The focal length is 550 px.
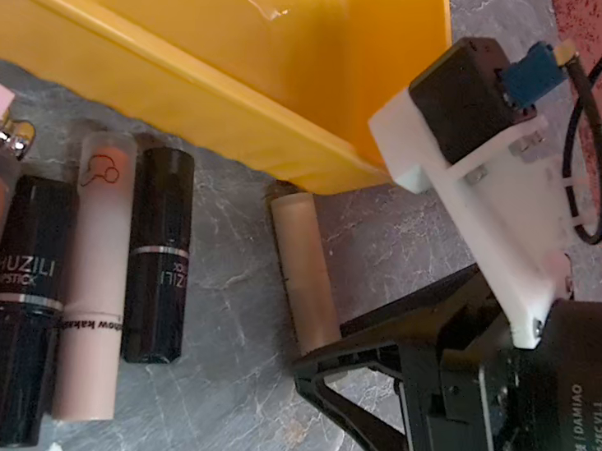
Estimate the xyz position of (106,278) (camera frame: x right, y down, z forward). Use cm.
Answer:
(-6.4, 1.7, 19.2)

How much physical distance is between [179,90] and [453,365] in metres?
0.120

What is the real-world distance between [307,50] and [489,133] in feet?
0.539

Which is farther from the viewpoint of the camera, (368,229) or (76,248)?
(368,229)

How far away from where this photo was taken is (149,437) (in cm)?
20.9

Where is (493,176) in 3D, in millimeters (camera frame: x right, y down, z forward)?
(63, -15, 174)

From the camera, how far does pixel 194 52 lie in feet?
0.835

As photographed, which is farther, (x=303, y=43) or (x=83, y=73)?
(x=303, y=43)

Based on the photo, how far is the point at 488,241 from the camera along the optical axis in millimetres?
169

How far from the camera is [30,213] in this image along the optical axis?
0.180 meters

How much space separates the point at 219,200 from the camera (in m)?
0.253

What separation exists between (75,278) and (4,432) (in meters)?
0.047

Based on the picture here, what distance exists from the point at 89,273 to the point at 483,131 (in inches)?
5.31

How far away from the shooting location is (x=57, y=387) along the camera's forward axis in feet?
0.590

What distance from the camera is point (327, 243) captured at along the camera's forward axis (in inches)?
11.71

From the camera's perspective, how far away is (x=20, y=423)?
0.539ft

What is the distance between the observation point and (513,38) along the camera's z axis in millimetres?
547

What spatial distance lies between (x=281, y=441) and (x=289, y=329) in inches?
1.86

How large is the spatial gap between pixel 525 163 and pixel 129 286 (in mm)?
144

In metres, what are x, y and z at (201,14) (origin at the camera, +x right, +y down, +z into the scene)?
(-0.045, -0.091, 0.262)
